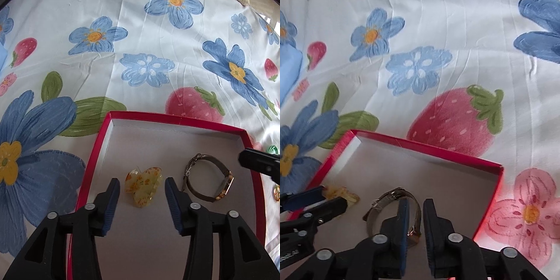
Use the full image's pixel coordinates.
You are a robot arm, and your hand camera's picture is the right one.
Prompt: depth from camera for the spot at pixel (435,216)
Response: 9.5 centimeters

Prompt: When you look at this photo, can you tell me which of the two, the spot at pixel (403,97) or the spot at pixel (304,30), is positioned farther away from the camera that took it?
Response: the spot at pixel (304,30)

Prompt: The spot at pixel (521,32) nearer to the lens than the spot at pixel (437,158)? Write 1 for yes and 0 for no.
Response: 0

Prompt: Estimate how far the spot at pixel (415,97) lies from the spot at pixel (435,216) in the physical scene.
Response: 18.9 centimeters

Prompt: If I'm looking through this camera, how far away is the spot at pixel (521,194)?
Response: 12.8 centimeters

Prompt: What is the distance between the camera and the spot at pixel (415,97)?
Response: 25.2 centimeters

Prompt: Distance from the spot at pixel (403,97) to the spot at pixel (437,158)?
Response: 12.7 centimeters

